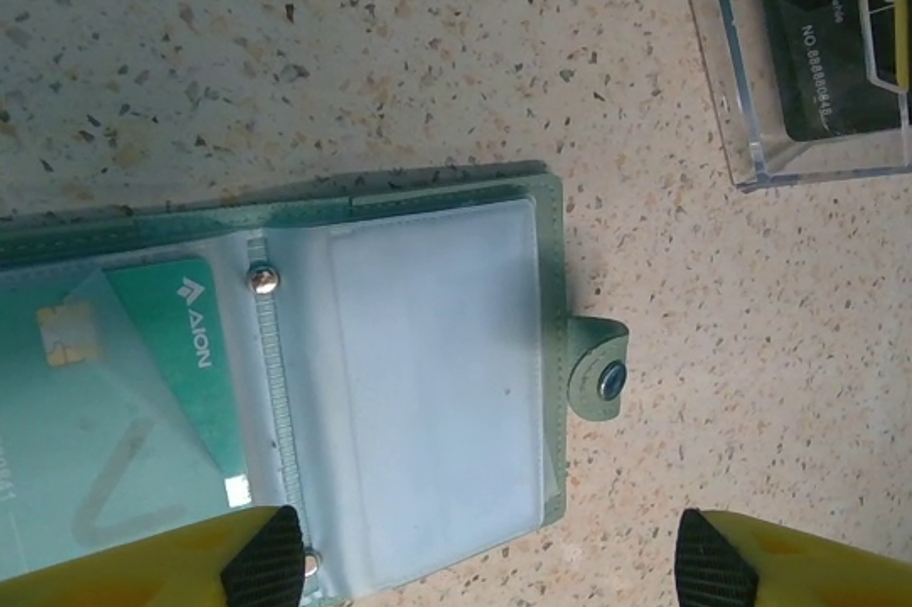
(1) From the jaws, how far left or right is the teal card at x=93, y=437?
Solution: 3.0 inches left.
(2) Where along the depth axis is the teal card at x=93, y=437, counting from the camera?
Solution: 4.9 inches.
(3) How far away from the fingertips is the grey-green folding card holder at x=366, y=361?
Solution: 2.6 inches.
